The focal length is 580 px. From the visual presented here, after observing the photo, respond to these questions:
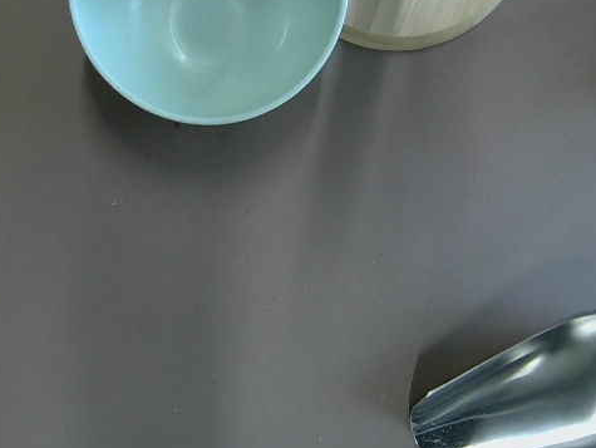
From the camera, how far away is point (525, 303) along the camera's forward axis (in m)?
0.344

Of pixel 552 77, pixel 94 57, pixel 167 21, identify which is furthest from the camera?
pixel 552 77

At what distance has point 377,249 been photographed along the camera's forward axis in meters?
0.339

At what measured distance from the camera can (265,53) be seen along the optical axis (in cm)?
31.7

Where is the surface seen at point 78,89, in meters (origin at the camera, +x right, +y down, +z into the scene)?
(-0.127, -0.078, 0.327)

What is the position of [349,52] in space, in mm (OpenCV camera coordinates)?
(29, -99, 333)

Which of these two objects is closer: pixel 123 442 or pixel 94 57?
pixel 94 57

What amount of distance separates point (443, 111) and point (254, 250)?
0.443ft

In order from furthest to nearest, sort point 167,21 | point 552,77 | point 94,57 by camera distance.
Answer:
point 552,77 > point 167,21 > point 94,57

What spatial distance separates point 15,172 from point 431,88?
0.802 ft

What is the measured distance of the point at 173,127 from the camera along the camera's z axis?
0.330 metres

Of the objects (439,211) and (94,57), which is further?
(439,211)

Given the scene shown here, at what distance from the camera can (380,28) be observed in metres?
0.324

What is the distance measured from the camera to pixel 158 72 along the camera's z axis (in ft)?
1.011

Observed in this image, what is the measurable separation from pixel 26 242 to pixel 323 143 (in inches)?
7.13

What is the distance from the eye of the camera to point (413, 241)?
1.114 ft

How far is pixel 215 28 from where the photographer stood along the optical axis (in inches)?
12.61

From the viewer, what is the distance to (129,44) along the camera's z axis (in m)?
0.302

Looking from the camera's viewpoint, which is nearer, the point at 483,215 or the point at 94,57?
the point at 94,57

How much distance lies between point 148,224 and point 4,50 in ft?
0.427

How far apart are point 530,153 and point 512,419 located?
0.149 metres

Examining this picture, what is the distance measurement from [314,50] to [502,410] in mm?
220

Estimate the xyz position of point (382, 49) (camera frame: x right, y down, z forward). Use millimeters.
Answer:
(48, -100, 332)
